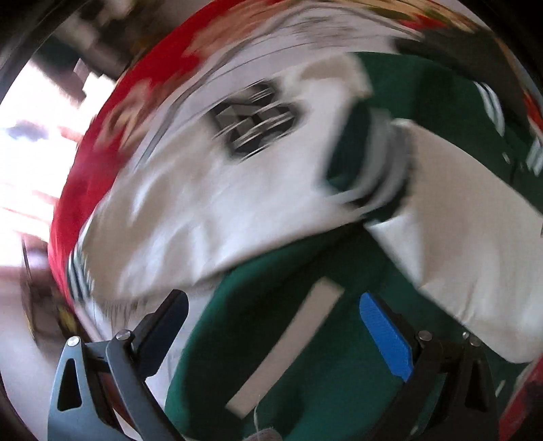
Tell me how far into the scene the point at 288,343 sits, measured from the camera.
16.2 centimetres
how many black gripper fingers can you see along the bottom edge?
there are two black gripper fingers.
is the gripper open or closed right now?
it's open
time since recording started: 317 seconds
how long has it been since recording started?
317 seconds
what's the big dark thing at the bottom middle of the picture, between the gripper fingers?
dark green fabric with a white stripe
